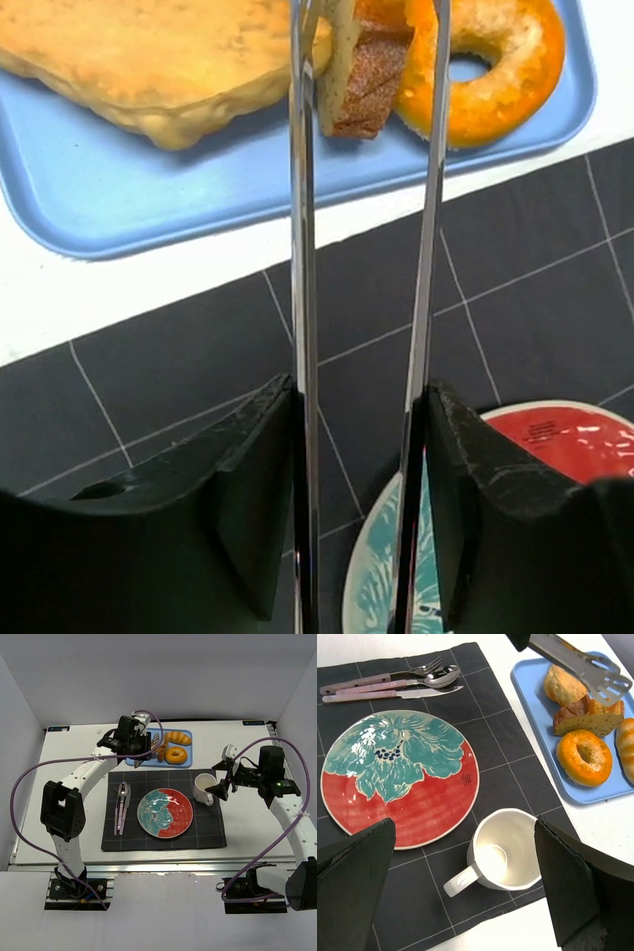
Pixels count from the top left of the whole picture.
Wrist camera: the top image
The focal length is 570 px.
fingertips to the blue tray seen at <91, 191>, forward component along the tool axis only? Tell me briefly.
0.139 metres forward.
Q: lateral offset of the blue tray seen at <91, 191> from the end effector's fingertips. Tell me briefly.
From here, 0.136 metres left.
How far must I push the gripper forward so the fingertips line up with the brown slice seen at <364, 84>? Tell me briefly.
Still 0.141 metres.
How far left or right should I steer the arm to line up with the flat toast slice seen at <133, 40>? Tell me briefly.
Looks like 0.095 metres left.
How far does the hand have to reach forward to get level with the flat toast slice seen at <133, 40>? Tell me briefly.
Approx. 0.149 metres.
